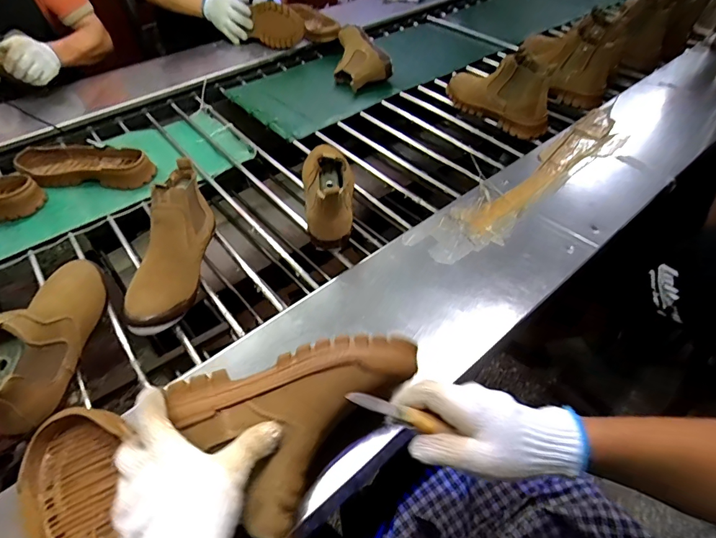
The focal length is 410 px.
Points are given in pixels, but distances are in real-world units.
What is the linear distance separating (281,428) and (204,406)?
0.08 meters

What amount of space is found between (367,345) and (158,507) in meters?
0.22

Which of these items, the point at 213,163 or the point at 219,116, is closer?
the point at 213,163

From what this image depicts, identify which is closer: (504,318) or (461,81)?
(504,318)

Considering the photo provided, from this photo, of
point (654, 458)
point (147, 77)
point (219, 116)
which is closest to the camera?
point (654, 458)

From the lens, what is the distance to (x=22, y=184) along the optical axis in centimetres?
84.4

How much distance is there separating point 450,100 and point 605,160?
0.42 m

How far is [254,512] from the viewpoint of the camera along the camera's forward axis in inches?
14.55

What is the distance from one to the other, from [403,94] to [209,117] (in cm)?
51.5

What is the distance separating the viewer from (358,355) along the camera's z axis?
1.386 ft

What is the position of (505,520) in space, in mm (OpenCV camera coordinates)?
(182, 310, 507)

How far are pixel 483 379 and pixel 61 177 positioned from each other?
1220 mm

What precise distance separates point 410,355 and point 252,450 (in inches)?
7.21

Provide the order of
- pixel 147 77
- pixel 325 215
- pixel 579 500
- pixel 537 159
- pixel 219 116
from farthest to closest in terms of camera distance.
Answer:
1. pixel 147 77
2. pixel 219 116
3. pixel 537 159
4. pixel 325 215
5. pixel 579 500

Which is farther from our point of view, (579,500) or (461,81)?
(461,81)

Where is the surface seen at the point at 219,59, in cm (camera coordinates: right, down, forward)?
(-44.4, -67.4, 132.4)

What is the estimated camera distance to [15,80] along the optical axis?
42.61 inches

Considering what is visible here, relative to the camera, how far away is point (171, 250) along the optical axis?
0.64 metres

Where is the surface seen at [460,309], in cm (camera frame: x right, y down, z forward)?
(14.8, 5.9, 59.5)

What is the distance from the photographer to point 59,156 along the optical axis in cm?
91.1

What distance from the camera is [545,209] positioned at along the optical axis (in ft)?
2.47

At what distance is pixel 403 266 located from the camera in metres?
0.65

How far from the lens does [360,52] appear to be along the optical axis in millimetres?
1112
